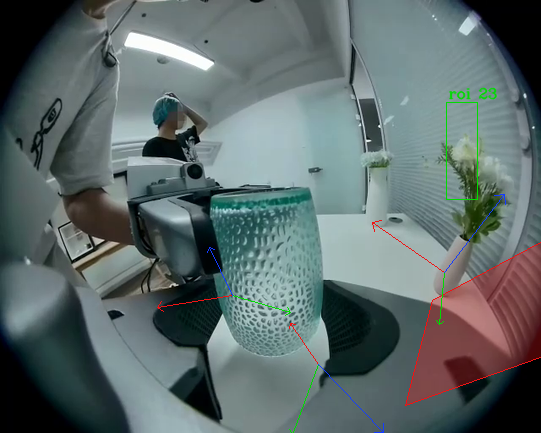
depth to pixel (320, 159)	1.88 m.
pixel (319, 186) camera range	2.06 m.
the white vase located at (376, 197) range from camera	0.42 m.
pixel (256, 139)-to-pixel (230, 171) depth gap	0.52 m.
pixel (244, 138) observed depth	2.32 m.
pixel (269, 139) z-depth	2.12 m.
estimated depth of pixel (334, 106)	1.47 m.
